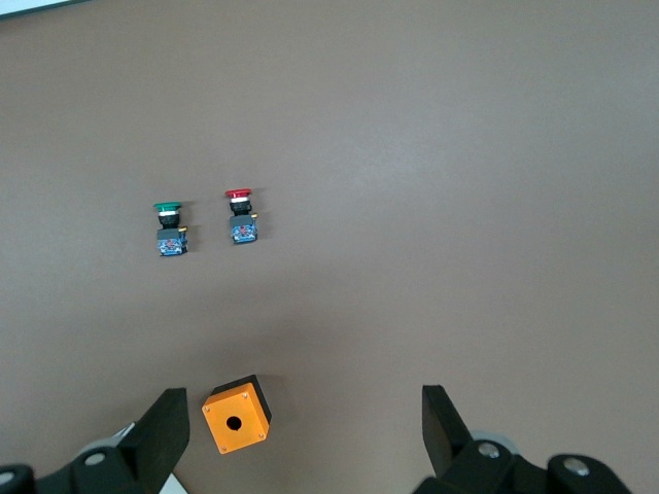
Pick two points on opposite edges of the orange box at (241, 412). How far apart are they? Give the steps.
Real span ~ 8.6 cm
Endpoints: (209, 426), (265, 403)
Span in pixels = sqrt((265 - 209)**2 + (426 - 403)**2) = 61 px
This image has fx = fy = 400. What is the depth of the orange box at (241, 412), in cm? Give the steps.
Depth = focal length * real span / span in pixels = 400 * 8.6 / 61 = 56.4 cm
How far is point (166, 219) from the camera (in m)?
0.58
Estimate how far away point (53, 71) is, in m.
0.58
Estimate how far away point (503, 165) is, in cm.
60.4
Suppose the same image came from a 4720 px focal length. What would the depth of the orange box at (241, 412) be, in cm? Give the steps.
Depth = focal length * real span / span in pixels = 4720 * 8.6 / 61 = 665.4 cm
